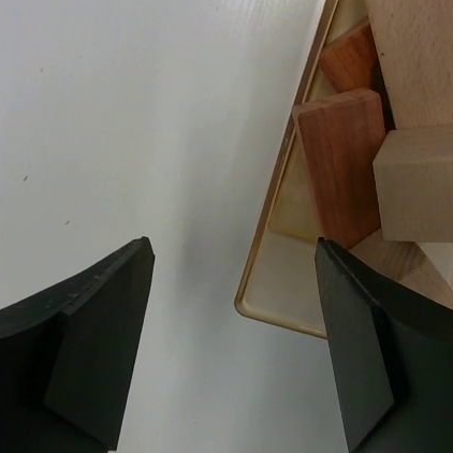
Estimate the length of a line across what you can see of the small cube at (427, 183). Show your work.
Real size ≈ 3.7 cm
Edges: (427, 127), (427, 242)
Size in the image = 242 - 127 = 115 px
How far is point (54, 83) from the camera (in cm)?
20.6
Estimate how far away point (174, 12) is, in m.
0.187
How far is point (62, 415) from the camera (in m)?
0.082
